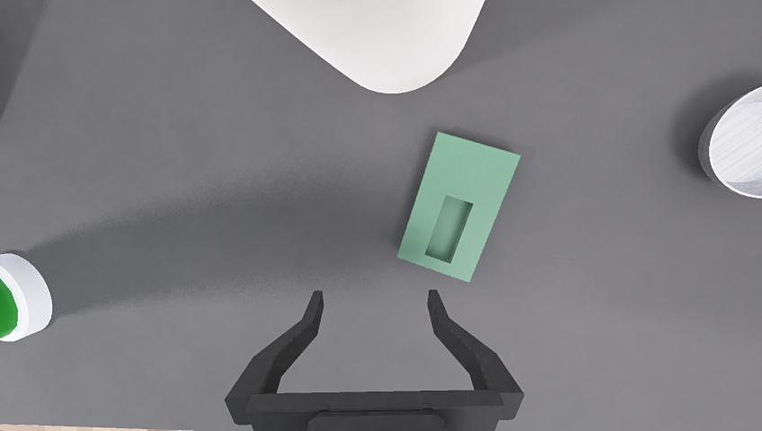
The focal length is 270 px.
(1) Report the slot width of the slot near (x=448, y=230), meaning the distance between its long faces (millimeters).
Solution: 18
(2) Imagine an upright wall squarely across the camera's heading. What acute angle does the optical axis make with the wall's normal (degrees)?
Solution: 75
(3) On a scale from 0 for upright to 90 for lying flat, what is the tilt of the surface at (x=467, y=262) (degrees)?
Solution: 90
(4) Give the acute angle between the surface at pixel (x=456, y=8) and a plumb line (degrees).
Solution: 3
